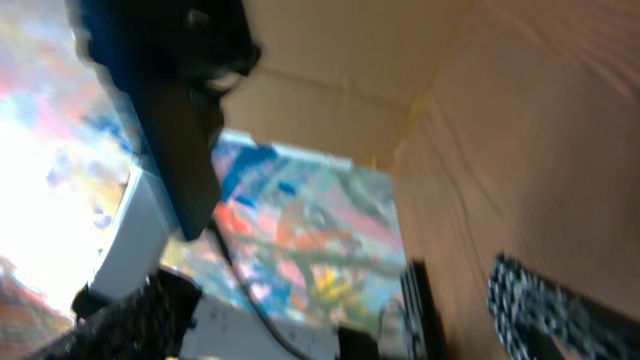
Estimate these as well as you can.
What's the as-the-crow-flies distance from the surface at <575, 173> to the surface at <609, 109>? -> 6.6 centimeters.
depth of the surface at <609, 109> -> 30.5 centimeters.
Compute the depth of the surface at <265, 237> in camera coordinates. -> 119.0 centimeters.
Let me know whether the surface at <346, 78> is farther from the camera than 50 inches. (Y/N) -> N.
